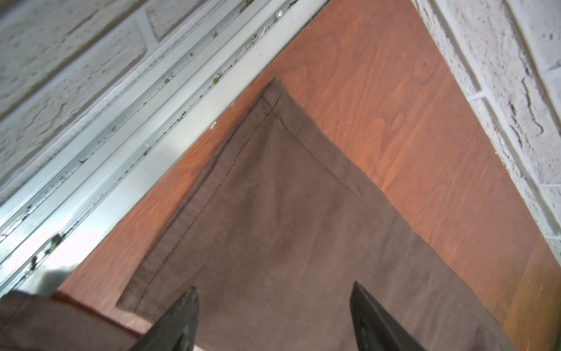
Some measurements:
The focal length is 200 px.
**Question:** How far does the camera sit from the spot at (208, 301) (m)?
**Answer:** 0.171

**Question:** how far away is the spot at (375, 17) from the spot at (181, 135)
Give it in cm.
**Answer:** 25.4

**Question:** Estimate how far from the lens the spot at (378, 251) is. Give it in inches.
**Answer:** 9.1

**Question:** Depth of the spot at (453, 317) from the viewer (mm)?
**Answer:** 277

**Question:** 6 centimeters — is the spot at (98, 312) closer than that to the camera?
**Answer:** No

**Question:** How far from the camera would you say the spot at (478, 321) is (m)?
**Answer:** 0.296

